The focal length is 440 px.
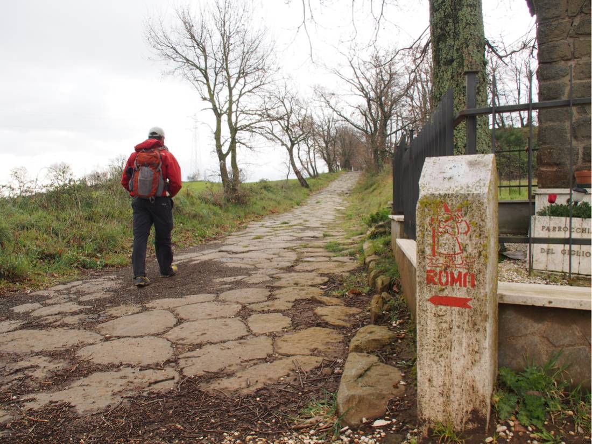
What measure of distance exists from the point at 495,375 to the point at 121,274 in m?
5.11

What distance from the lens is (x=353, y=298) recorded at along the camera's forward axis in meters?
4.31

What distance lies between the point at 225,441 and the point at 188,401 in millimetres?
443

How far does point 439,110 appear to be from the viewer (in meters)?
2.96

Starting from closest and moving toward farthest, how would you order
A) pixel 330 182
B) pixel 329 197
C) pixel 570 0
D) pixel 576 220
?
1. pixel 576 220
2. pixel 570 0
3. pixel 329 197
4. pixel 330 182

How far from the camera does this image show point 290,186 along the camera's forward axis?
27328mm

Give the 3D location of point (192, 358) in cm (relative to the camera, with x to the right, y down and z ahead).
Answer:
(-70, 92, 298)

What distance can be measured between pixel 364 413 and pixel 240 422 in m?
0.61

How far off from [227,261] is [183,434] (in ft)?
15.1

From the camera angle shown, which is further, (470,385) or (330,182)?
(330,182)

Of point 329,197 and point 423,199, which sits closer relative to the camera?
point 423,199

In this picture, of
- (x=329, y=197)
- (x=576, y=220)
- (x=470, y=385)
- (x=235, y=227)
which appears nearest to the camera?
(x=470, y=385)

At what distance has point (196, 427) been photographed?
2158 millimetres

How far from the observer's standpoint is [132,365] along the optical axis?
2.87 meters

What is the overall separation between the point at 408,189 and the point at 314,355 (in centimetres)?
257

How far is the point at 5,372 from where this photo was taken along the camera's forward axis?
9.29 feet

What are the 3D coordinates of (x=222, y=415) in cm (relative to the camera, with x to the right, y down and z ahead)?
(-38, 99, 225)

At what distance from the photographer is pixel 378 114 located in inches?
1068

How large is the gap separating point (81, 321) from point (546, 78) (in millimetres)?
6459

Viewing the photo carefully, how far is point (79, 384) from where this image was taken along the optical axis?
2633 millimetres

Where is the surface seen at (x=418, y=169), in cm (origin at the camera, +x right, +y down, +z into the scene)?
(112, -47, 401)

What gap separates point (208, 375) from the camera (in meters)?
2.70

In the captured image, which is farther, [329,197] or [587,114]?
[329,197]
